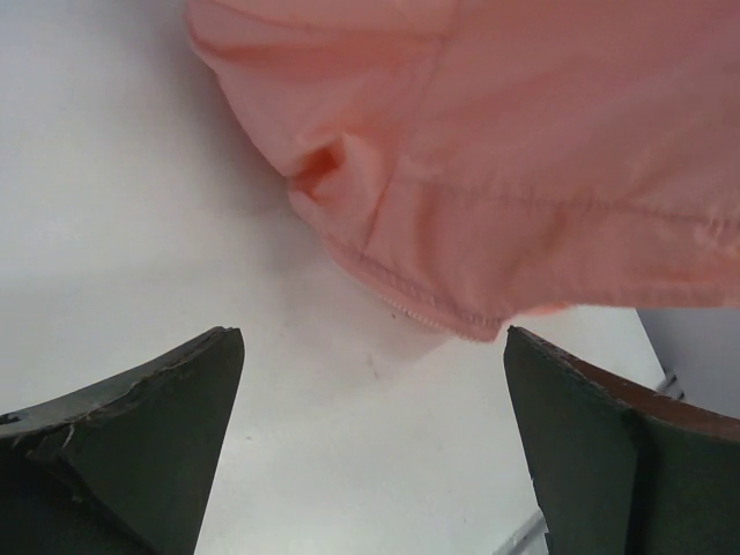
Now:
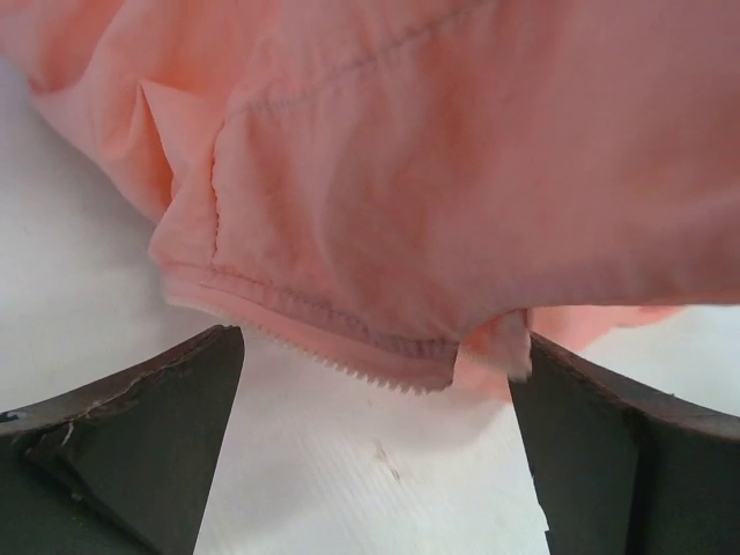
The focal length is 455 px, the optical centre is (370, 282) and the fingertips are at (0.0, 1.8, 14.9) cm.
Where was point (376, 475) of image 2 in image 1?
[366, 373]
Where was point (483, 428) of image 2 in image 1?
[431, 350]
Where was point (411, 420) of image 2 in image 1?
[389, 344]
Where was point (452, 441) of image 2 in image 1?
[411, 359]
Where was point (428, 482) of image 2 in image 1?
[394, 384]
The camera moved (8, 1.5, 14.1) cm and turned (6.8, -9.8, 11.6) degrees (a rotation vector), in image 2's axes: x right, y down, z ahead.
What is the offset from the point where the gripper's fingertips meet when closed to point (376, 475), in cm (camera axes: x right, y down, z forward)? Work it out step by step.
Match in image 1: (366, 373)
Lens distortion: small
Corrected for the turn = (366, 373) rotated by (-6.8, 9.8, -11.6) degrees = (470, 423)
Parallax in x = 470 − 376 = 94 px
Pixels from centre = 470 − 370 = 100 px
Depth = (focal length × move right − pixels from centre × move ahead) / parallax = (455 × 8 − 100 × 14.1) / 94 = (3640 − 1410) / 94 = 2230 / 94 = 23.7 cm
Right of the camera = (x − centre x) × depth / focal length = (376 − 370) × 23.7 / 455 = 0.3 cm
Down from the camera = (y − centre y) × depth / focal length = (475 − 282) × 23.7 / 455 = 10.1 cm
Offset = (right, down, depth) − fingertips = (0.3, 10.1, 23.7) − (0.0, 1.8, 14.9) = (0.3, 8.3, 8.8) cm
If I closed now, would that point be between the fingertips? no
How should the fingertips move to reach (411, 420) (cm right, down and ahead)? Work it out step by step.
Match in image 1: (389, 344)
Lens distortion: small
Corrected for the turn = (389, 344) rotated by (-6.8, 9.8, -11.6) degrees = (488, 389)
Parallax in x = 488 − 411 = 77 px
Pixels from centre = 488 − 370 = 118 px
Depth = (focal length × move right − pixels from centre × move ahead) / parallax = (455 × 8 − 118 × 14.1) / 77 = (3640 − 1663.8) / 77 = 1976.2 / 77 = 25.7 cm
Right of the camera = (x − centre x) × depth / focal length = (411 − 370) × 25.7 / 455 = 2.3 cm
Down from the camera = (y − centre y) × depth / focal length = (420 − 282) × 25.7 / 455 = 7.8 cm
Offset = (right, down, depth) − fingertips = (2.3, 7.8, 25.7) − (0.0, 1.8, 14.9) = (2.3, 6.0, 10.8) cm
If I closed now, would that point be between the fingertips? no
